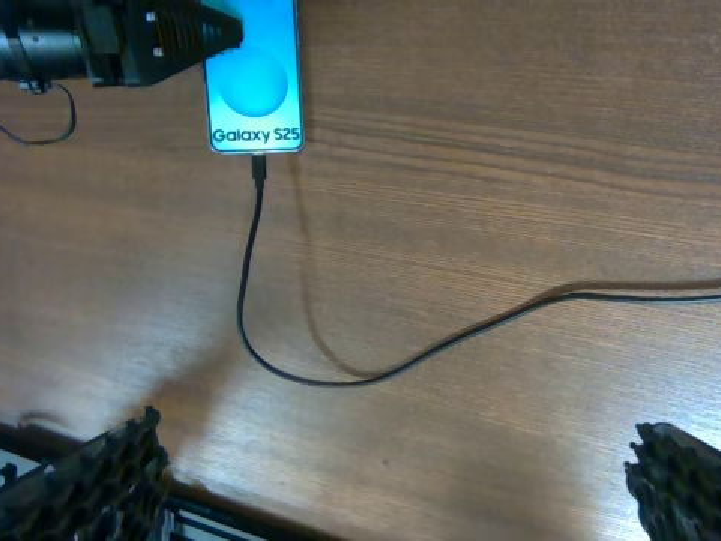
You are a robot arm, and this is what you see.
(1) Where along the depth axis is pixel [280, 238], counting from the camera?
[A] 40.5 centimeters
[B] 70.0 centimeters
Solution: A
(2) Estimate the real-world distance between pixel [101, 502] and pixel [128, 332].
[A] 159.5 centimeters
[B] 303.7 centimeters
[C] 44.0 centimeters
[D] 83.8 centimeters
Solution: C
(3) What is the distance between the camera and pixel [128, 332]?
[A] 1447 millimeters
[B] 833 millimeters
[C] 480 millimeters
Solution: C
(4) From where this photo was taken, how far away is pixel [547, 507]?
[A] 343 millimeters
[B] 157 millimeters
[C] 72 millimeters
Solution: A
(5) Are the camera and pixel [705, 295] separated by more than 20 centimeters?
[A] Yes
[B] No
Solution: A
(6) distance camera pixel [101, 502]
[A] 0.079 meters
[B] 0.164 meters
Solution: A
